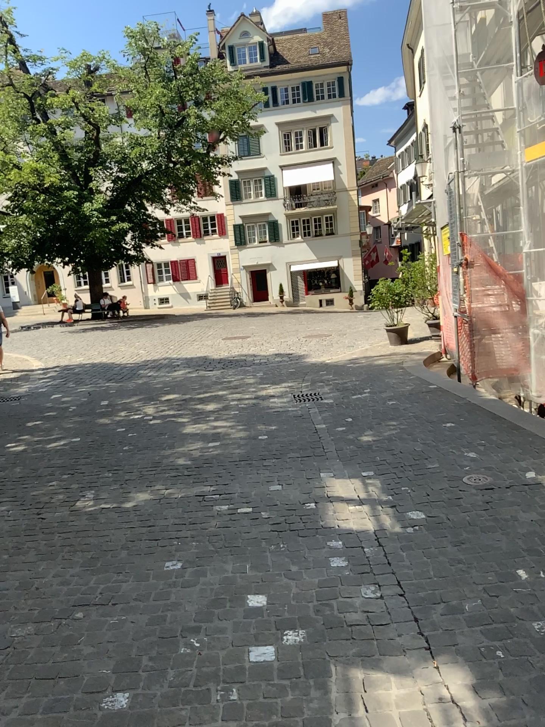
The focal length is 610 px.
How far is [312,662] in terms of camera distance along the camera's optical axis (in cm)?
235

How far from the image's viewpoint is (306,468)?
4.73m

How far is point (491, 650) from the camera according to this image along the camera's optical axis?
2.33 m

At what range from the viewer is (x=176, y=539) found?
358 centimetres

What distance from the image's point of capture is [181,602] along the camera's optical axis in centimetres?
287

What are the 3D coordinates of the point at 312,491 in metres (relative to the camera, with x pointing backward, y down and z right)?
(-4.24, 0.91, 0.27)

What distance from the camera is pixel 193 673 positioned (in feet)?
7.63

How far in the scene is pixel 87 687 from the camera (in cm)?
228

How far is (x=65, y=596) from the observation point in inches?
118

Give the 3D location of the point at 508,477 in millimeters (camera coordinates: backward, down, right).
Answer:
(-4098, 781, 1584)

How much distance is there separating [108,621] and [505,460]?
9.82 ft

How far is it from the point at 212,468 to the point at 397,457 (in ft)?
4.82

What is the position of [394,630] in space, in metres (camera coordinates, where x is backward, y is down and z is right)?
(-2.52, 1.12, 0.50)

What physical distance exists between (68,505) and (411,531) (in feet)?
7.80

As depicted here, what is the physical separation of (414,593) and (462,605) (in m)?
0.23

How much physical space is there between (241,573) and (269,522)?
659 millimetres

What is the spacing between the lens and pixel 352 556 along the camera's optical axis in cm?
322
